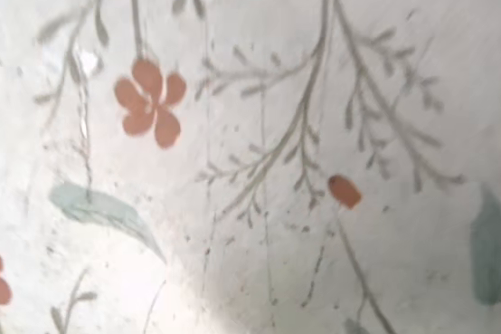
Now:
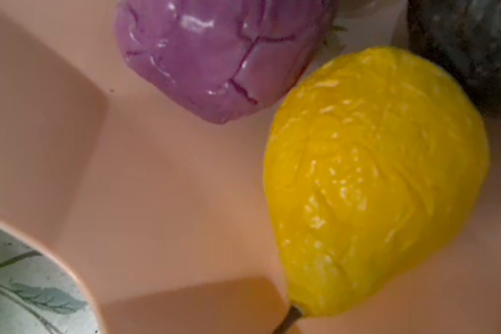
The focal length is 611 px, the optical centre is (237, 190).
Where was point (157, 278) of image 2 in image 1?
out of view
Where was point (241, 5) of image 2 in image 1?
out of view
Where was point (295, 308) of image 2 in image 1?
out of view
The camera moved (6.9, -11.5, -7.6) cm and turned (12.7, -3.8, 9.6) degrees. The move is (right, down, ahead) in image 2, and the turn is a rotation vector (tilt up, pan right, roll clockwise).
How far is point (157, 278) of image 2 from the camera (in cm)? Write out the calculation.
In image 1: out of view, so can't triangulate
Depth ≈ 16.4 cm
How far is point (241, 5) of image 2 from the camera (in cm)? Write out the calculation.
In image 1: out of view, so can't triangulate
Depth ≈ 13.4 cm
